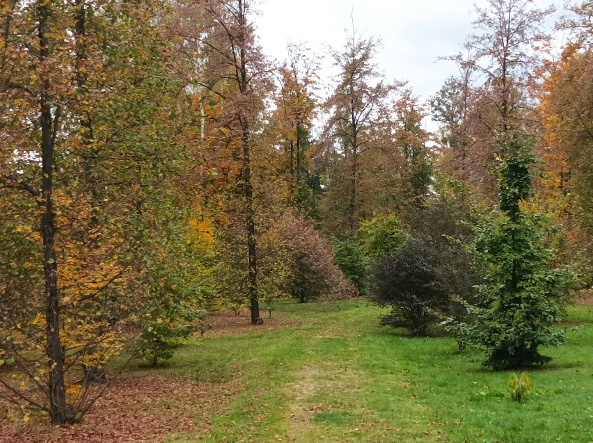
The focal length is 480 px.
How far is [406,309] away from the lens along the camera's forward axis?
1570 centimetres

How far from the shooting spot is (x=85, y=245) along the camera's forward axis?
742 centimetres

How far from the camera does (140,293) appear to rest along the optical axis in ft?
25.7

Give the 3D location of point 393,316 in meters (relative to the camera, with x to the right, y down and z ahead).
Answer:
(3.30, 3.22, 16.22)

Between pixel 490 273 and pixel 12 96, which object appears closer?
pixel 12 96

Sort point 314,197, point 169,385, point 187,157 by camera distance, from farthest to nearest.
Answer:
point 314,197
point 169,385
point 187,157

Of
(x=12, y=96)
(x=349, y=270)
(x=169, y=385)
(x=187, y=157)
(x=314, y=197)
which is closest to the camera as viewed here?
(x=12, y=96)

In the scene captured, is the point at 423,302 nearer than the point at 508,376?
No

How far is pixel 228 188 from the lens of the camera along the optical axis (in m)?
19.4

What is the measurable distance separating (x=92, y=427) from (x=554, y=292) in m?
8.60

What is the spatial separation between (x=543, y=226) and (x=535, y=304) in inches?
61.6

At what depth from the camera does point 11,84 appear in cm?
646

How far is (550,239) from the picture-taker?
13.0 m

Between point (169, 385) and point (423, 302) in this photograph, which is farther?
point (423, 302)

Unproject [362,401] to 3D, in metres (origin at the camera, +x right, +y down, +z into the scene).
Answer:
(1.12, 3.06, 8.09)

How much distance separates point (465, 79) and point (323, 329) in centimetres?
1985

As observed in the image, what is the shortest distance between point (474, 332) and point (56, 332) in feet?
24.8

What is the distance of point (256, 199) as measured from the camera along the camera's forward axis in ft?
62.4

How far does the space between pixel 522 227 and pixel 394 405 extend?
14.1ft

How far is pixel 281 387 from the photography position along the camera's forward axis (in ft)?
30.8

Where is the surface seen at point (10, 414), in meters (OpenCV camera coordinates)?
(-3.63, 2.46, 6.06)

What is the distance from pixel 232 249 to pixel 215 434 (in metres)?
13.1

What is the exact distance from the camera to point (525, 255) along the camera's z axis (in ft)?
30.8
